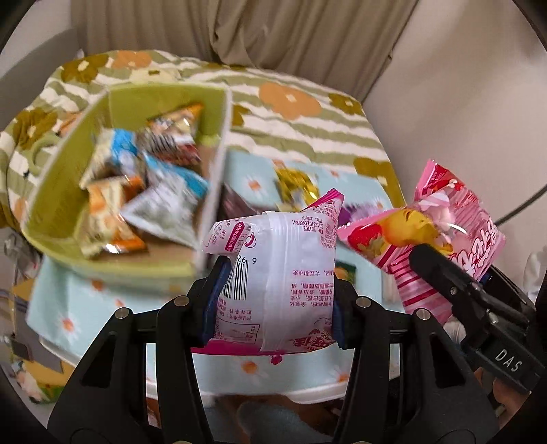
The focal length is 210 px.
Let me know the depth of the surface at (309,172). Report lengths in mm. -> 464mm
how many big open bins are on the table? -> There is one big open bin on the table.
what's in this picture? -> A black gripper holds a shiny pink and white packet over a table with a flowery cloth, an open greenish bin of packets and a few loose items, with a patterned sofa or bed behind.
Camera distance of the white-and-pink packet near (274,270)? Report lengths in mm. -> 88mm
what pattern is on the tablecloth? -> It has small orange flowers on a pale blue background.
